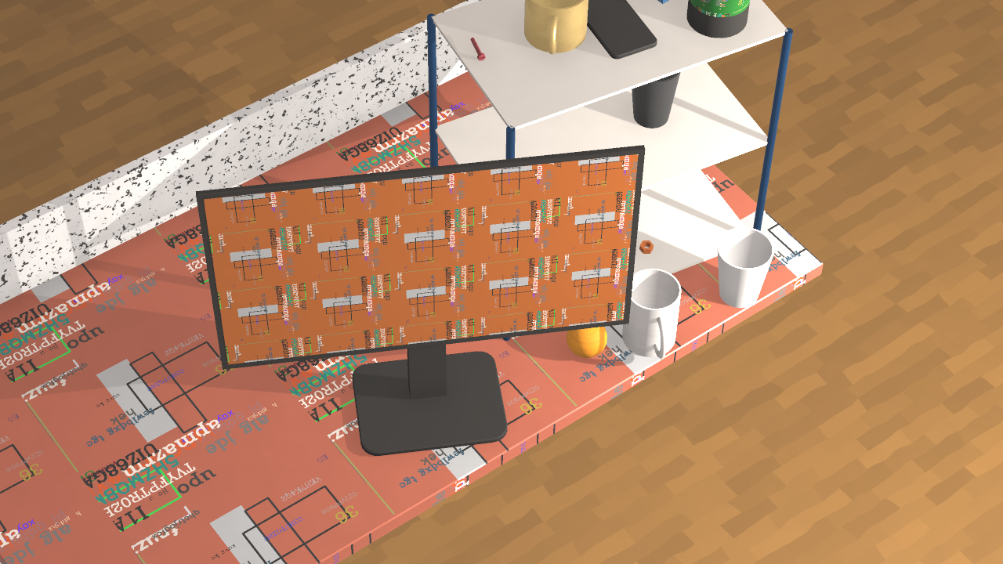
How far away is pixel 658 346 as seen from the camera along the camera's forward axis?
3.078 m

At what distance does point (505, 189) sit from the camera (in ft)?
8.849

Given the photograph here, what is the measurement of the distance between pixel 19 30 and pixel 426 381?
89.99 inches

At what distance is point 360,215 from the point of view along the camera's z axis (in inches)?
106.03

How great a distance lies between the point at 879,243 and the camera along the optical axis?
4468mm

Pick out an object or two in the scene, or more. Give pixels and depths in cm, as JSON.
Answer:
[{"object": "cup", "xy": [743, 265], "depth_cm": 318.6}]

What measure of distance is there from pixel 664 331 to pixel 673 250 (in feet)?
0.840

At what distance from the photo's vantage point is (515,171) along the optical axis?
267.5 cm

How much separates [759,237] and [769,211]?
1.408 m

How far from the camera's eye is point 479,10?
9.625ft

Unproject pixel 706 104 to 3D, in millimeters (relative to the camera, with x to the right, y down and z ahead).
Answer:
(319, -276, 3135)

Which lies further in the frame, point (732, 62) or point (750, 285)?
point (732, 62)

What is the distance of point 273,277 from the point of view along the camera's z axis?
2.761 meters

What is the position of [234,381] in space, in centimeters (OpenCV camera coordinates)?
(-40.5, 15.2, 306.4)

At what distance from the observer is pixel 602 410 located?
13.644ft

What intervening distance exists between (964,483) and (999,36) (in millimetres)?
1352

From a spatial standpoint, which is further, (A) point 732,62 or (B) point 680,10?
(A) point 732,62
